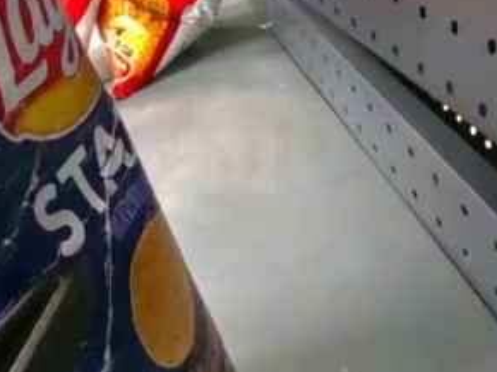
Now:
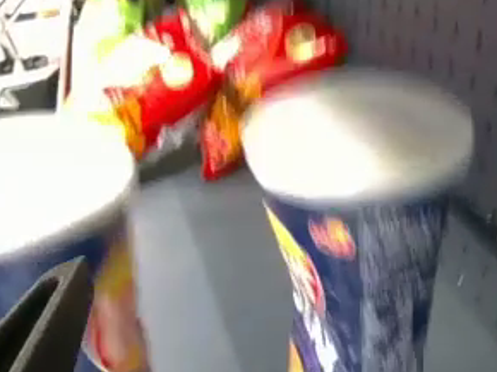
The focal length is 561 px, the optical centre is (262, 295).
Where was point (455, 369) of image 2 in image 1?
[378, 297]
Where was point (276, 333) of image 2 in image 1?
hidden
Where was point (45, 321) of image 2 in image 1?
on the gripper
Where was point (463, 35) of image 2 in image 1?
out of view
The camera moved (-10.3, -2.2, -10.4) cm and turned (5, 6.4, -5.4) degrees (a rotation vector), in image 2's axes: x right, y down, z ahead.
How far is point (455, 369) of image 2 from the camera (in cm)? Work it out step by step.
In image 1: (378, 297)
Lens distortion: small
Without the rotation = (378, 297) rotated by (-5, -6.4, 5.4) degrees = (311, 354)
Shift in x = 311 - 455 = -144 px
Pixels from centre = 311 - 262 = 49 px
Depth = (focal length * move right - pixels from centre * move ahead) / shift = (561 * (-10.3) - 49 * (-10.4)) / (-144) = (-5778.3 - (-509.6)) / (-144) = -5268.7 / (-144) = 36.6 cm
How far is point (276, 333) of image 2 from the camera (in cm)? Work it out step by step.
In image 1: hidden, so can't triangulate
Depth: about 40.3 cm
